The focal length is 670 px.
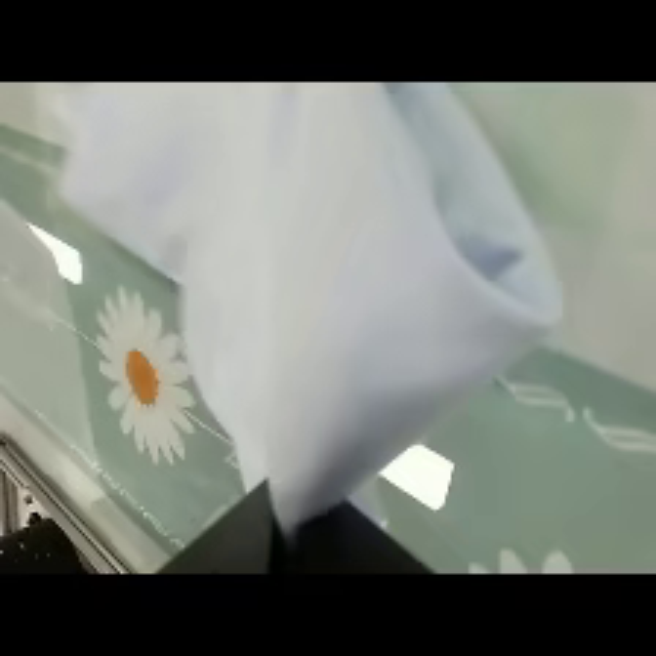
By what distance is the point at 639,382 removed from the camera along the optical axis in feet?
0.748

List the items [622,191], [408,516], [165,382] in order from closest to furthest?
[622,191], [408,516], [165,382]

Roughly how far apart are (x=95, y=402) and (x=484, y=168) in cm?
39.9

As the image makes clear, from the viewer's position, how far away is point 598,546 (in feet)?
0.842

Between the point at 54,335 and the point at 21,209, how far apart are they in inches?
4.21

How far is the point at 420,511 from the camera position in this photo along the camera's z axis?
320 mm

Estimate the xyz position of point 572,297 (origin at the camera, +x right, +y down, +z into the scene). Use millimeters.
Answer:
(101, -24, 236)

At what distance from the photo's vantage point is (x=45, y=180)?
505mm

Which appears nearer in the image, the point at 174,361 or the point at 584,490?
the point at 584,490

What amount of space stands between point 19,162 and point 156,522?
0.304m

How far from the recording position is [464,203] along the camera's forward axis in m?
0.255

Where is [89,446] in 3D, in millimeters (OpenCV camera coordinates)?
(-171, 72, 587)

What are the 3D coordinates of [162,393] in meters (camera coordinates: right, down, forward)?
(-0.085, 0.021, 0.468)

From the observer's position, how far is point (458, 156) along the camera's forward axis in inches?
9.90

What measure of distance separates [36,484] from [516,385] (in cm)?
55.0

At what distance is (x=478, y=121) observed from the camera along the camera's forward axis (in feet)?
0.795

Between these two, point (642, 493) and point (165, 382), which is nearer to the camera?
point (642, 493)

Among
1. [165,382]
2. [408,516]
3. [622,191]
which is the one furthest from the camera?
[165,382]

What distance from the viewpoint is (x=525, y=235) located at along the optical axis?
0.793ft

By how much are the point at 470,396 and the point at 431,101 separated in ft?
0.386

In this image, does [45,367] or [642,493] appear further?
[45,367]

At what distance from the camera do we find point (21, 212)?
0.554 meters

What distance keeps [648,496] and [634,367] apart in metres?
0.047
